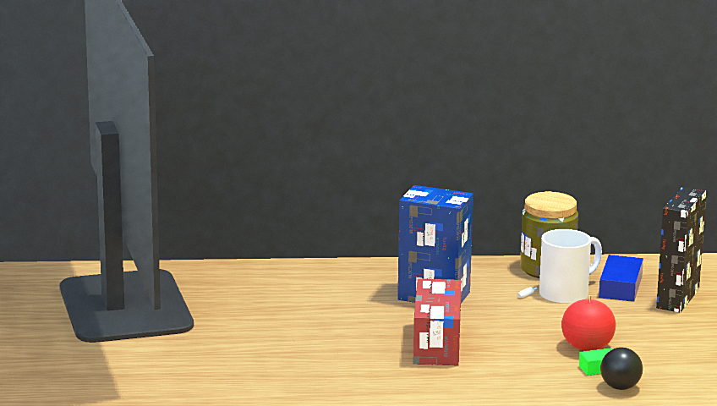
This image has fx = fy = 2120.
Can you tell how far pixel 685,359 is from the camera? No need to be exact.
Approx. 3.0 m

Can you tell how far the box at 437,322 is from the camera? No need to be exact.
Approx. 2.9 m

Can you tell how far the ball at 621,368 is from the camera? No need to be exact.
Approx. 2.8 m

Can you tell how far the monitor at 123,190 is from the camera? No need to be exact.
Approx. 3.0 m

